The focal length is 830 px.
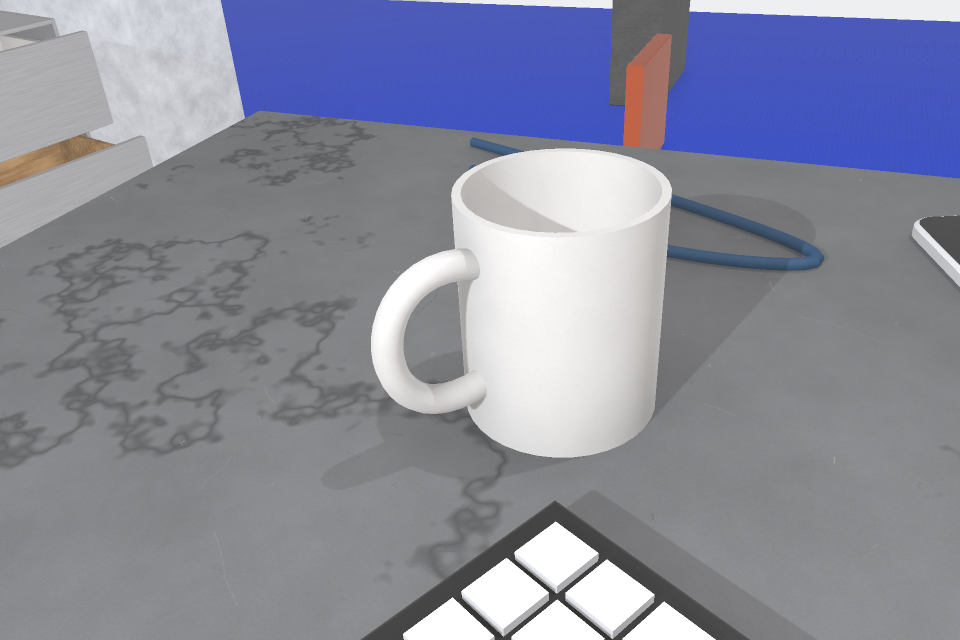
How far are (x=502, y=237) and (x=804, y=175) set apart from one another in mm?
294

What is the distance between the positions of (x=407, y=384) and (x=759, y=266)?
0.197 metres

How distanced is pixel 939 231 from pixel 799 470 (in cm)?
18.5

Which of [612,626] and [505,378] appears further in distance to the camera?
[505,378]

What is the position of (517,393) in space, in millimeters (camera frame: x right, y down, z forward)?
(12, 24, 272)

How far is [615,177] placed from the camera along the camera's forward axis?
29.1cm

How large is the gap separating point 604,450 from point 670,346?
70mm

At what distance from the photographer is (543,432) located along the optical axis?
0.277 meters

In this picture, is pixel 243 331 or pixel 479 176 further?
pixel 243 331

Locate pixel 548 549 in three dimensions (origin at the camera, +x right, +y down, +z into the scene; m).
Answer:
(0.019, 0.062, 0.226)

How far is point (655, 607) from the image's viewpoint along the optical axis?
0.212 meters

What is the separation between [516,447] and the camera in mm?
285

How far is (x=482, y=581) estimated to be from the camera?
0.218 meters

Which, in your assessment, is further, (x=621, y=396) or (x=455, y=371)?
(x=455, y=371)

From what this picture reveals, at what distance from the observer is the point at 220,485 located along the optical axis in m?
0.279

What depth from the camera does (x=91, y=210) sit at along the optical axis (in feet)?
1.574

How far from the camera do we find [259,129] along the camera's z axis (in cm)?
58.6

